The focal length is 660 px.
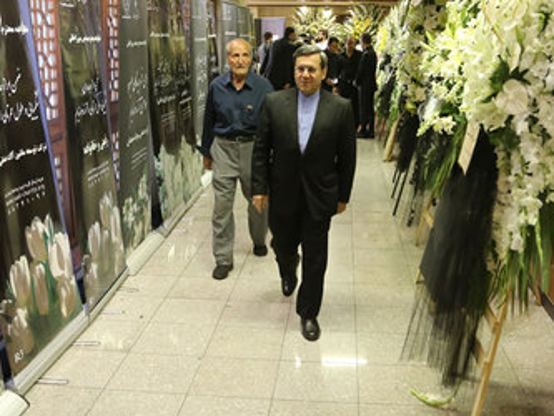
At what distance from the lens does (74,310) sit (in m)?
3.77

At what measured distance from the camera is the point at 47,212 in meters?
3.43

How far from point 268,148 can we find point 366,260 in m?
1.76

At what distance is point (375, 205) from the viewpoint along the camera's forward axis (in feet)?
22.2

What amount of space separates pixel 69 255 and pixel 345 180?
5.16 ft

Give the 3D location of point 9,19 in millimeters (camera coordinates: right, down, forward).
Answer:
(-1235, -872, 3033)

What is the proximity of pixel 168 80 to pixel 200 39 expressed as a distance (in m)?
1.47

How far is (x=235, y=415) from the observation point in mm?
3040

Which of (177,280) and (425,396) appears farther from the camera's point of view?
(177,280)

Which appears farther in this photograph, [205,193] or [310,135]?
[205,193]

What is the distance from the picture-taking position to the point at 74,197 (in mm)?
3875

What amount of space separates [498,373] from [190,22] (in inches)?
178

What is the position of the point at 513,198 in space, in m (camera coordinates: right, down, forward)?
(0.89, -0.04, 2.47)

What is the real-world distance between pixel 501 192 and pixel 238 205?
14.4 feet

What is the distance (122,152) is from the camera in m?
4.58

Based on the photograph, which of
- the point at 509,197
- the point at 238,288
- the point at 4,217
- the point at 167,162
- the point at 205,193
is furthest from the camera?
the point at 205,193

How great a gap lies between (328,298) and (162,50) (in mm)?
2474

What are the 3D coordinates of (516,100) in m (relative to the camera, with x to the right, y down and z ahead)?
(0.86, -0.39, 2.35)

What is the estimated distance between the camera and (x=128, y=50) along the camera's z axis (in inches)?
179

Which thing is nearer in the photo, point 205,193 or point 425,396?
point 425,396

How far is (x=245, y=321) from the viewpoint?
13.2ft

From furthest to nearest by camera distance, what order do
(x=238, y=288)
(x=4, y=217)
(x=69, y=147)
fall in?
(x=238, y=288), (x=69, y=147), (x=4, y=217)

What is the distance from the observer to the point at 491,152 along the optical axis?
2595mm
